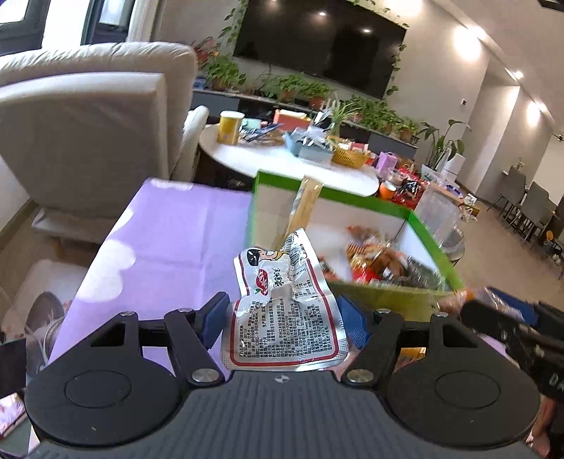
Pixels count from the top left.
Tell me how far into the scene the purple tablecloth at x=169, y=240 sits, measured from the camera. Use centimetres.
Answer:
Roughly 30.6 centimetres
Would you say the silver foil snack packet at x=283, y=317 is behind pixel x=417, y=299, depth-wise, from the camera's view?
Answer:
No
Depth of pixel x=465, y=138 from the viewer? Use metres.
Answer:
Roughly 3.067 metres
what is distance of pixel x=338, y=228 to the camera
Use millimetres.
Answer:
Roughly 434 millimetres
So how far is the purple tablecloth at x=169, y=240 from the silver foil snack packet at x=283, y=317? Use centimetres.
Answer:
Roughly 22.4 centimetres
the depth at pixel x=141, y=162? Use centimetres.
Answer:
Roughly 52.8 centimetres
